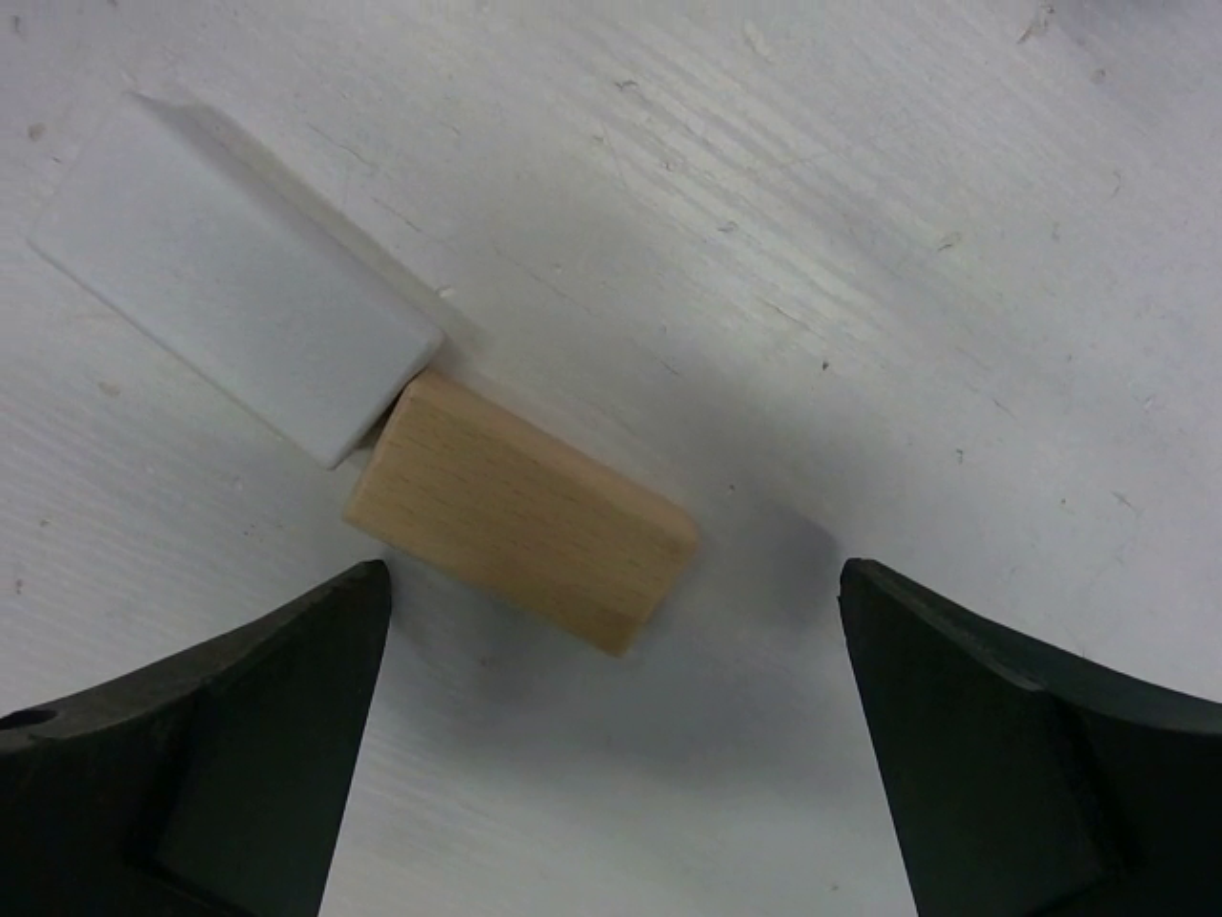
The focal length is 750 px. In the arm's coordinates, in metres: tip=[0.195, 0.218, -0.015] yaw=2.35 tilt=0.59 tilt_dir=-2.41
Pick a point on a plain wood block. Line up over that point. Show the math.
Plain wood block: at (518, 511)
Where the gripper would land: (619, 560)
Offset right in the picture ~ -0.018 m
Offset up in the picture ~ 0.016 m
Picture right, in the arm's axes = (cos(yaw), sin(yaw)) = (cos(2.35), sin(2.35)) = (-0.703, 0.711)
Picture up, in the arm's axes = (-sin(yaw), cos(yaw)) = (-0.711, -0.703)
Move = offset right * picture right + offset up * picture up = -0.018 * (-0.703, 0.711) + 0.016 * (-0.711, -0.703) = (0.001, -0.024) m
Target = tip + move = (0.195, 0.218) + (0.001, -0.024) = (0.196, 0.194) m
Distance to move = sqrt(0.001**2 + (-0.024)**2) = 0.024 m
Already lined up (within 0.02 m)? 0.024 >= 0.02, so no
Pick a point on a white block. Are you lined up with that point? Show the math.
White block: at (239, 302)
Where the gripper would land: (619, 560)
Offset right in the picture ~ -0.062 m
Offset up in the picture ~ 0.051 m
Picture right, in the arm's axes = (cos(yaw), sin(yaw)) = (cos(2.35), sin(2.35)) = (-0.703, 0.711)
Picture up, in the arm's axes = (-sin(yaw), cos(yaw)) = (-0.711, -0.703)
Move = offset right * picture right + offset up * picture up = -0.062 * (-0.703, 0.711) + 0.051 * (-0.711, -0.703) = (0.007, -0.080) m
Target = tip + move = (0.195, 0.218) + (0.007, -0.080) = (0.202, 0.138) m
Distance to move = sqrt(0.007**2 + (-0.080)**2) = 0.080 m
Lined up (within 0.02 m)? 0.080 >= 0.02, so no
